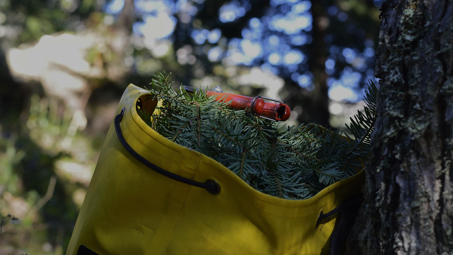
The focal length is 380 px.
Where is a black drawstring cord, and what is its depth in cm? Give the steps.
Position in the image: (205, 185)
Edges: (114, 128), (216, 194)
Size in the image = sqrt((216 - 114)**2 + (194 - 128)**2) = 121 px
Actual size ~ 15.3 cm
Depth = focal length * actual size / size in the image = 380 * 15.3 / 121 = 48.0 cm
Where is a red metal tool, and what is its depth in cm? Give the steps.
Position in the image: (252, 104)
Edges: (183, 87), (290, 114)
Size in the image = sqrt((290 - 183)**2 + (114 - 87)**2) = 110 px
Actual size ~ 17.8 cm
Depth = focal length * actual size / size in the image = 380 * 17.8 / 110 = 61.5 cm
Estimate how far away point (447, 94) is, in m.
0.42
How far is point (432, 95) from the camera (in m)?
0.43
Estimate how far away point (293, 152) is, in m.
0.61
